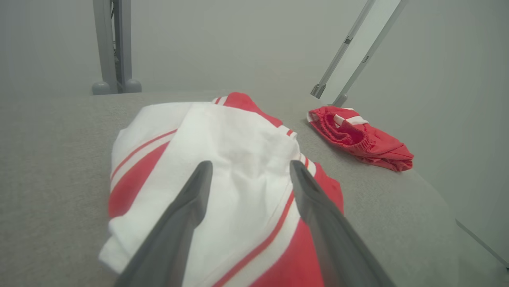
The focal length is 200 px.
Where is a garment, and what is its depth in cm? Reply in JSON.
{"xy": [377, 148], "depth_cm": 31.1}
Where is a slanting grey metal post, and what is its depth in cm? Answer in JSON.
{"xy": [103, 88], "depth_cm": 45.6}
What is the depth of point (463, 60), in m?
0.62
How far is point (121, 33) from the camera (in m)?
0.42
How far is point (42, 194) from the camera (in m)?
0.13
